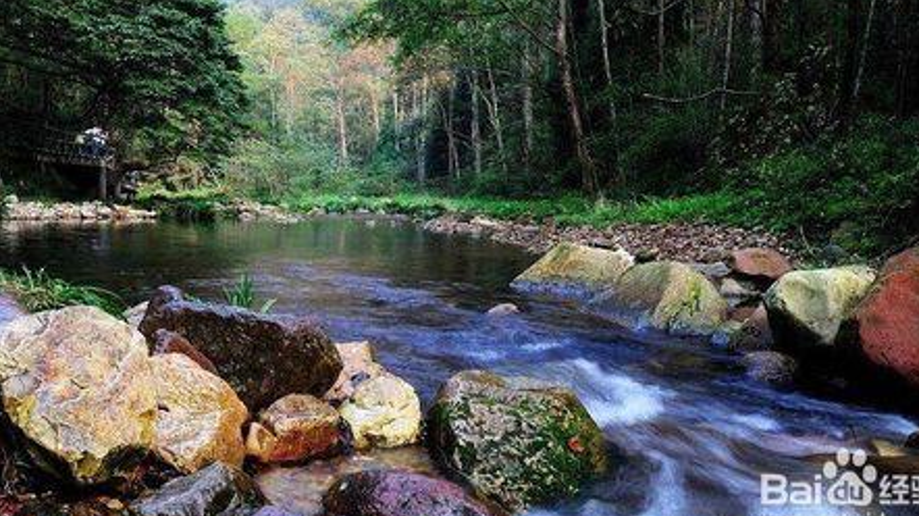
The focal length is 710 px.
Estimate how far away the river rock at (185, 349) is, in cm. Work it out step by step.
Edges: (151, 350), (218, 373)
Real size ≈ 40.5 cm
Apparent size = √((218 − 151)² + (373 − 350)²) = 71 px
Distance from the camera = focal length × real size / apparent size = 710 × 40.5 / 71 = 405.0 cm
